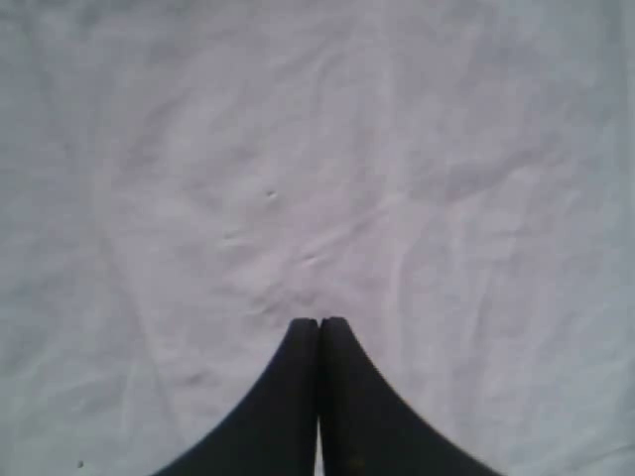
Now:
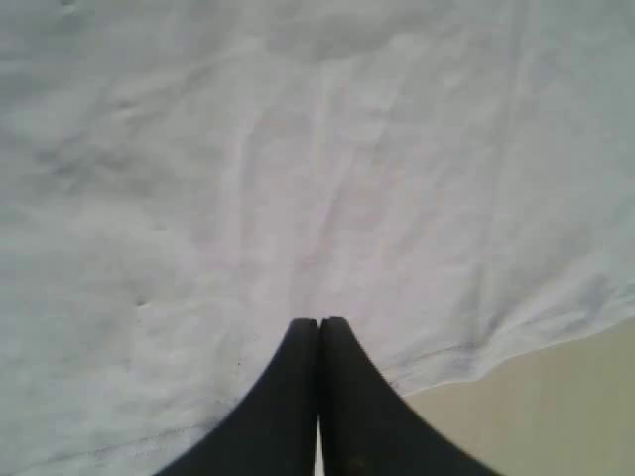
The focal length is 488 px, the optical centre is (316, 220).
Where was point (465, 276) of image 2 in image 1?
[619, 375]
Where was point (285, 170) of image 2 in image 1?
[432, 290]
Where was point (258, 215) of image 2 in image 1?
[414, 331]
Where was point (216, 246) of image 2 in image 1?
[382, 360]
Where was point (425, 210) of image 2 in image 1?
[565, 314]
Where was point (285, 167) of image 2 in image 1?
[432, 288]
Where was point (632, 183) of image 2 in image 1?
out of view
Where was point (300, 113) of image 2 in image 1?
[440, 243]
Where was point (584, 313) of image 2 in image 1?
out of view
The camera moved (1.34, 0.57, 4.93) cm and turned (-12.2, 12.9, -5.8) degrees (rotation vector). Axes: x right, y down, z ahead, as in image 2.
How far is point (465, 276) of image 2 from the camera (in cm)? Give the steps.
Same point in image 1: (619, 375)
Lens distortion: small
Corrected for the turn = (619, 375) rotated by (12.2, -12.9, 5.8) degrees = (464, 277)
Shift in x = 464 - 465 = -1 px, too small to triangulate
Estimated depth ≈ 25.8 cm
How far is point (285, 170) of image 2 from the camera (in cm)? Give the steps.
Same point in image 1: (432, 290)
Lens distortion: small
Corrected for the turn = (432, 290) rotated by (12.2, -12.9, 5.8) degrees = (317, 190)
Shift in x = 317 - 285 = 32 px
Pixels from centre = 317 - 316 = 1 px
Depth = (focal length * move right - pixels from centre * move ahead) / shift = (488 * 1.34 - 1 * 4.93) / 32 = (653.92 - 4.93) / 32 = 648.99 / 32 = 20.3 cm
